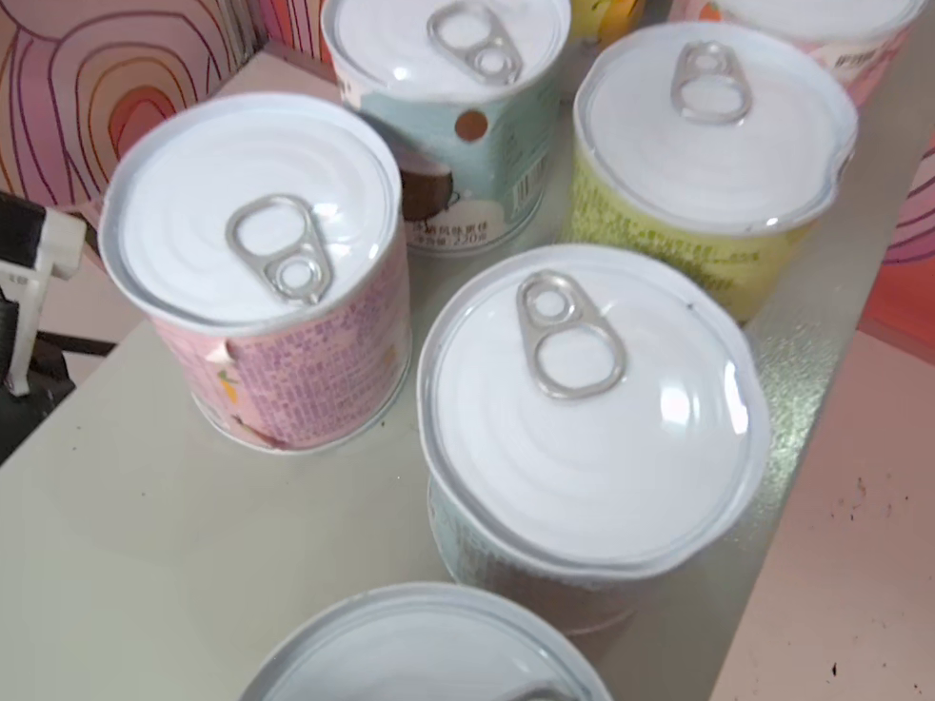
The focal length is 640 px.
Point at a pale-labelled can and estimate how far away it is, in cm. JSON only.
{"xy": [712, 117], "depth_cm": 17.6}
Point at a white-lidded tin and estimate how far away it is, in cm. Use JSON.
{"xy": [592, 406], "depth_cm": 14.0}
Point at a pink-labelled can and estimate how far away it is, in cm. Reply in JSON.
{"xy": [249, 220], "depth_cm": 16.2}
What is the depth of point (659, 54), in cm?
18.7
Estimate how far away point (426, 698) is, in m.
0.114
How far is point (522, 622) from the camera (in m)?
0.119
